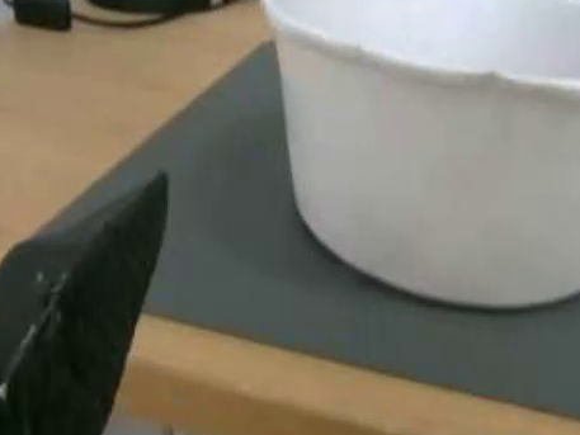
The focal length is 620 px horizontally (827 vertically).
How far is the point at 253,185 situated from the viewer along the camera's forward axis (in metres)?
0.391

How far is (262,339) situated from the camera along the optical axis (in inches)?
10.97

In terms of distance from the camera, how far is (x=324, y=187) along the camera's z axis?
308 millimetres

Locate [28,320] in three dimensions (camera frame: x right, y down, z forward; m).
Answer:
(-0.035, 0.010, 0.088)

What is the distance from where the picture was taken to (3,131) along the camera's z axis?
1.451 feet

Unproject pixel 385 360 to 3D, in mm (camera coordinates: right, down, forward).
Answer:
(42, 47, 267)

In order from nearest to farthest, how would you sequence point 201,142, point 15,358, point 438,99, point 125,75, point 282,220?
point 15,358 < point 438,99 < point 282,220 < point 201,142 < point 125,75

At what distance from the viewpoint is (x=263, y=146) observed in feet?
1.430

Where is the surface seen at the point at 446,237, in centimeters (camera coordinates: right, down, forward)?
(7.3, 0.7, 28.1)

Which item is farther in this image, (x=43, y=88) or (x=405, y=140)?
(x=43, y=88)

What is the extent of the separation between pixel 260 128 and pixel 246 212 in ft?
0.349

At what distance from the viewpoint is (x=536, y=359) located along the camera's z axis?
0.881 feet

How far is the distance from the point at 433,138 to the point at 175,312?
131 millimetres

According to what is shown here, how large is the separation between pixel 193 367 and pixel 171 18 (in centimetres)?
47.8

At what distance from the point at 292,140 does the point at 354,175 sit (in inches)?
2.00

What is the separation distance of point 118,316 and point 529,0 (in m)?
0.381

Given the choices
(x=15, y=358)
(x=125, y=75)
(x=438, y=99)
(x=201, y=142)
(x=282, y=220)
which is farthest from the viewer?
(x=125, y=75)

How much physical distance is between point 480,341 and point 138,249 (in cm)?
20.0

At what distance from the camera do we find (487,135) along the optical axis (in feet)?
0.830

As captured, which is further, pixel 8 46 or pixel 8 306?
pixel 8 46

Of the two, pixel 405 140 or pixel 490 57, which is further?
pixel 490 57

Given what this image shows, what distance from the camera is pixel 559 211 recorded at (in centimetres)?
27.1

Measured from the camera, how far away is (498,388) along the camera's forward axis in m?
0.255
